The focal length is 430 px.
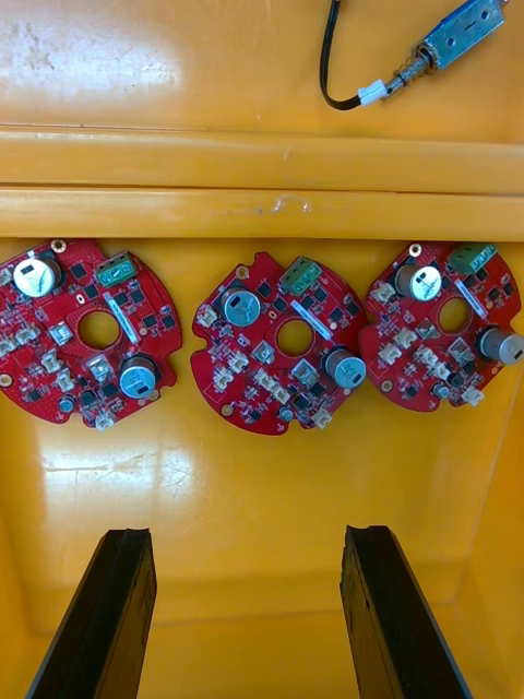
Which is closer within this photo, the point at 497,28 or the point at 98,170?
the point at 98,170

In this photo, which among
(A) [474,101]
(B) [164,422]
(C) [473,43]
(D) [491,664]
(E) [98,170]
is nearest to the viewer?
(E) [98,170]

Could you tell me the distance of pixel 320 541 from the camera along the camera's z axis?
0.28m

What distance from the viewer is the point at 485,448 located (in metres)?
0.26

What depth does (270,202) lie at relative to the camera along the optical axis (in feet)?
0.45

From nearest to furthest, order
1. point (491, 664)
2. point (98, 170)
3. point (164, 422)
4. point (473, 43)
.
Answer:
1. point (98, 170)
2. point (473, 43)
3. point (164, 422)
4. point (491, 664)

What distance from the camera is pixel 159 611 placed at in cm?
28.6

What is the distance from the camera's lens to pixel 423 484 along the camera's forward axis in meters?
0.27

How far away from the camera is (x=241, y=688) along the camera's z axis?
26.3cm

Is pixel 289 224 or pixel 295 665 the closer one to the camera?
pixel 289 224

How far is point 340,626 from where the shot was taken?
29.4 cm

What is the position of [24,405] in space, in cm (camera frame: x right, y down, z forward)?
(-11.1, 3.3, 20.8)

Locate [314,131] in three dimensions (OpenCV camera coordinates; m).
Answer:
(0.028, -0.092, 0.189)

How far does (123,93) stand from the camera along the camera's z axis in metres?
0.18

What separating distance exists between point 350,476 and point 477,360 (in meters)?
0.10

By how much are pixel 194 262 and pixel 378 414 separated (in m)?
0.13

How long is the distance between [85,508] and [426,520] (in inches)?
8.47

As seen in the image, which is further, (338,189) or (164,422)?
(164,422)

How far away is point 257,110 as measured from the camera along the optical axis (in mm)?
184

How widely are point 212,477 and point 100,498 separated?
0.218ft

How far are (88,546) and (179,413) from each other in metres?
0.11

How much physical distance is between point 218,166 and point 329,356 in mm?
118

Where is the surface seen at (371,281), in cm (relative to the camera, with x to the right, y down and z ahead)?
(6.0, -2.9, 21.6)
